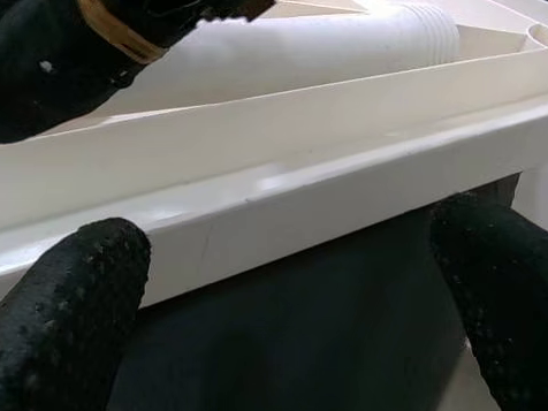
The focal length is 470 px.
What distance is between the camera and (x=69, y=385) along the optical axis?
64mm

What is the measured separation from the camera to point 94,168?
15.9 centimetres

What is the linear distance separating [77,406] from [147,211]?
10.6 cm

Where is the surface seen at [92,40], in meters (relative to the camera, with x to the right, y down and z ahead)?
(-0.039, -0.035, 0.098)

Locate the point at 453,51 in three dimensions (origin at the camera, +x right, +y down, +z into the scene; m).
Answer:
(0.106, -0.091, 0.276)

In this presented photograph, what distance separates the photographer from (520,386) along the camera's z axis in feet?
0.236

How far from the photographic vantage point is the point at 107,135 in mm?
155

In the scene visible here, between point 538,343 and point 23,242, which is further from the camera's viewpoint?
point 23,242

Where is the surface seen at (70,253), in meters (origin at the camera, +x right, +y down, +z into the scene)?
(-0.032, 0.008, 0.074)

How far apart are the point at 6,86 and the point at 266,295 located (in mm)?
123

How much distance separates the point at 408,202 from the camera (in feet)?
0.698

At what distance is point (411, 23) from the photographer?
0.844ft

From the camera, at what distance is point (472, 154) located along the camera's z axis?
0.727 ft

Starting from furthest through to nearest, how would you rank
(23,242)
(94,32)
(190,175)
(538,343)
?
(190,175) > (23,242) > (94,32) > (538,343)

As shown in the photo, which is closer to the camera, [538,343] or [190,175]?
[538,343]

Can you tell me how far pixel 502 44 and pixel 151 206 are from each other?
10.76 inches

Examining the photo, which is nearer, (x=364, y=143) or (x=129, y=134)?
(x=129, y=134)

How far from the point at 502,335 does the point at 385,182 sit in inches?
4.88

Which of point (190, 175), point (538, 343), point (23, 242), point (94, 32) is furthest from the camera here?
point (190, 175)

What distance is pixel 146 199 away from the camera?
0.174 metres

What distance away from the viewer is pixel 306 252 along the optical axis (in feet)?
0.702

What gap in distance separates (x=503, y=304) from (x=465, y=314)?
0.46 inches

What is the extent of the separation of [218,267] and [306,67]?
0.105 m
